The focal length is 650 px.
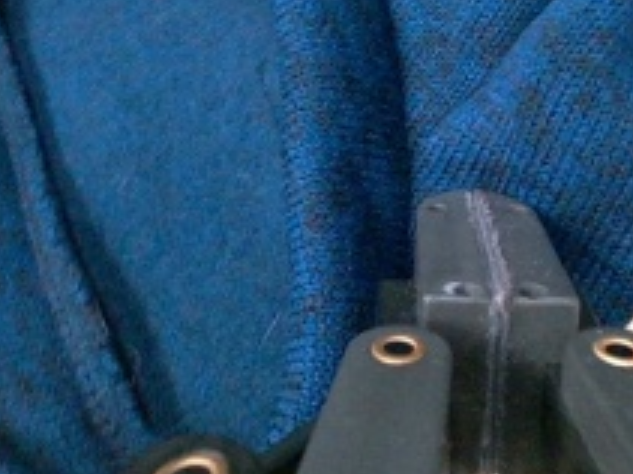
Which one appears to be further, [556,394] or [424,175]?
[424,175]

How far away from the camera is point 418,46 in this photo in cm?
11.6

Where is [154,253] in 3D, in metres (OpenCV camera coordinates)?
(-0.035, 0.003, 0.151)

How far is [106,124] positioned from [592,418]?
0.144 metres

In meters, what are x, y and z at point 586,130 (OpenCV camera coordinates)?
(0.039, -0.015, 0.090)

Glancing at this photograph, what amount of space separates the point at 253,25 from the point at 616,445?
12.6cm

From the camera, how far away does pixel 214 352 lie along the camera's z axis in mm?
134

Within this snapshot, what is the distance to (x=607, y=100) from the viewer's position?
89 millimetres

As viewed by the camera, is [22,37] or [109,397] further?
[22,37]

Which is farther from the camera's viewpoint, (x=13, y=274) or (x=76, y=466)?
(x=13, y=274)

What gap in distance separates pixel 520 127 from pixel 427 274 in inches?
1.22

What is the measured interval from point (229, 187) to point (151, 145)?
0.030 m

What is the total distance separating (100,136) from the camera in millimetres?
171

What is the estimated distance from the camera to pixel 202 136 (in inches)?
6.00

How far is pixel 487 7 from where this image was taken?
106 millimetres

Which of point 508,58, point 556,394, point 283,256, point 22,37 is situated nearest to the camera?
point 556,394

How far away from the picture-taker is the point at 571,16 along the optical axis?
91 mm

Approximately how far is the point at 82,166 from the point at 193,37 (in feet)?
0.141

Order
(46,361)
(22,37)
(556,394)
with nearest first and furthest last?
1. (556,394)
2. (46,361)
3. (22,37)

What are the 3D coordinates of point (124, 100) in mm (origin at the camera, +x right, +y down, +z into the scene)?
(-47, -35, 169)

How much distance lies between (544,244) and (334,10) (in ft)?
0.206

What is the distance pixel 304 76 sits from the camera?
0.115 metres

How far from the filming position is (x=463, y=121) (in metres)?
0.100
